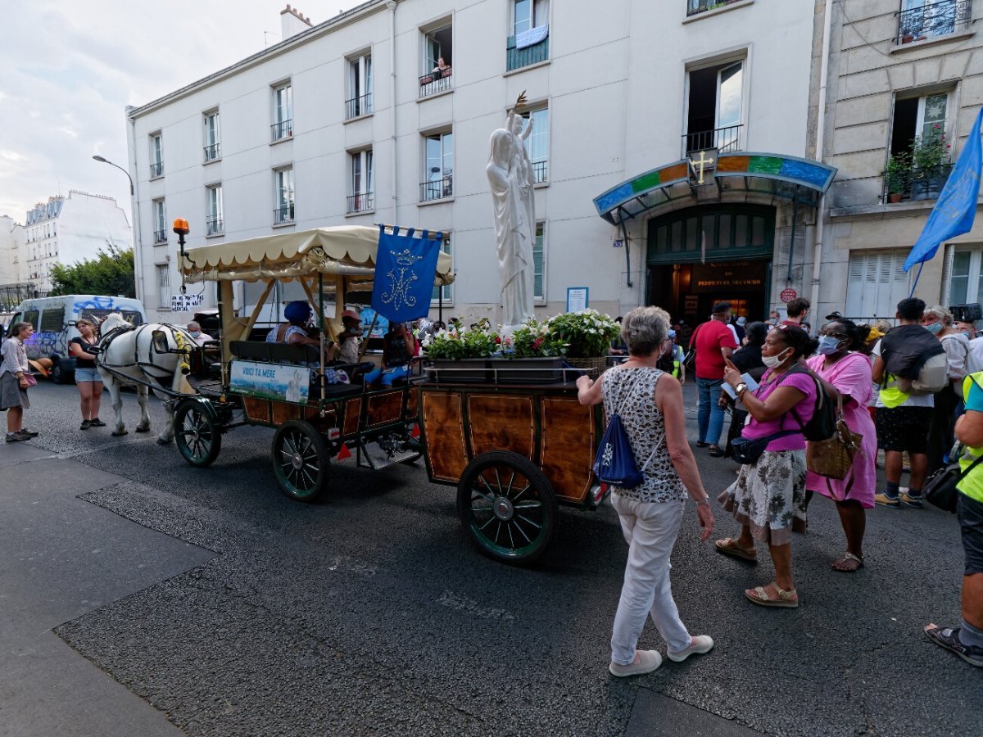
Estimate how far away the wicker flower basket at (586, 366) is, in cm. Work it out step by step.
Endpoints: (565, 361), (607, 360)
Real size: about 29.7 cm
Size in the image = sqrt((607 - 565)^2 + (361 - 360)^2) = 42 px
Focal length: about 510 px
Distance from the camera = focal length * real size / size in the image = 510 * 29.7 / 42 = 360.6 cm
